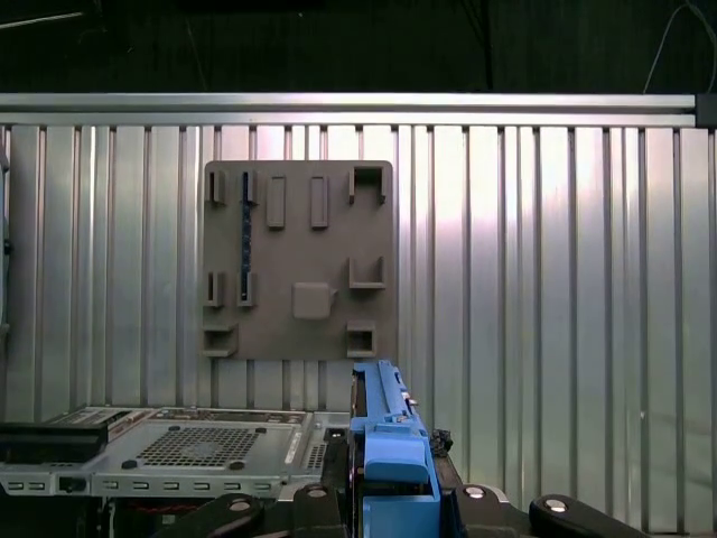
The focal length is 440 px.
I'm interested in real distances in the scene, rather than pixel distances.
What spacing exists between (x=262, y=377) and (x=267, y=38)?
1151 millimetres

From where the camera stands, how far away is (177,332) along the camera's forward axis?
48.8 cm

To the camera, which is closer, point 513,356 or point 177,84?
point 513,356

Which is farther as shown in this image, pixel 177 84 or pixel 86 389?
pixel 177 84

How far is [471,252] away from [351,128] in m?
0.192

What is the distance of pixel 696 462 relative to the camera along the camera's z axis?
1.592 feet

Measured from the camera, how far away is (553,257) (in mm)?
491

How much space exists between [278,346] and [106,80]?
48.68 inches

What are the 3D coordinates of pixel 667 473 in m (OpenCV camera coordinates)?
(0.342, 0.221, 0.485)

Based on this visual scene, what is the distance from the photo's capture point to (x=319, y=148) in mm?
493

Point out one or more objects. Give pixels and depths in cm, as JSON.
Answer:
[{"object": "counter", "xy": [538, 281], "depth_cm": 49.0}, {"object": "vented metal panel", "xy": [192, 450], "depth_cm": 36.2}, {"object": "disk", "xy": [381, 405], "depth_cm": 17.7}, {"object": "fixture plate", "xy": [297, 263], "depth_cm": 48.1}]

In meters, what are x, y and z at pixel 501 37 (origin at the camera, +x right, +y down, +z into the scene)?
(0.422, -0.698, 1.298)

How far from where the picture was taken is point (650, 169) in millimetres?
493

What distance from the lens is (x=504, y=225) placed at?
49.2 cm

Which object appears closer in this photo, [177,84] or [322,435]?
[322,435]

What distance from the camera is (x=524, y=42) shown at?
4.258ft

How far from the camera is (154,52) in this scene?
51.19 inches

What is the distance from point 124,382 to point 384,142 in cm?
39.2
